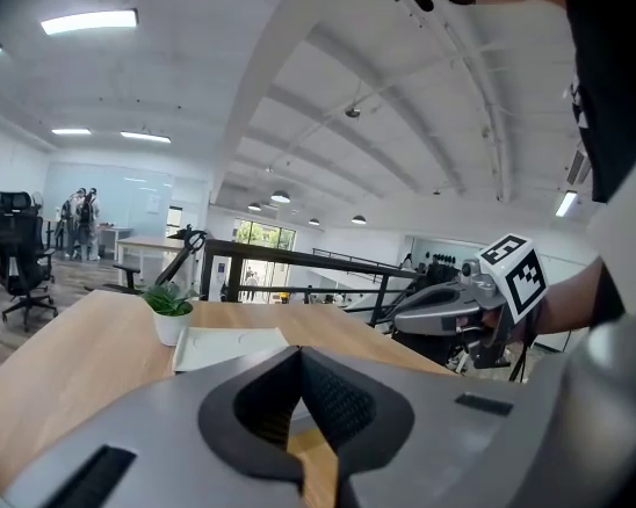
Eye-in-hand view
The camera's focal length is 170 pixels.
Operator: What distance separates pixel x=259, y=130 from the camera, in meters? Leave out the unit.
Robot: 3.87
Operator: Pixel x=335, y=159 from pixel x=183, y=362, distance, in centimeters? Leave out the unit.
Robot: 563
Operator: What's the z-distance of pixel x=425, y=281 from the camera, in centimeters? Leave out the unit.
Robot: 172
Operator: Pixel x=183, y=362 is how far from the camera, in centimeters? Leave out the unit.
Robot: 23
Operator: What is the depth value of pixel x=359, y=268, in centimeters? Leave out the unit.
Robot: 144
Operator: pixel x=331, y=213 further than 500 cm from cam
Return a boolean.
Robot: true
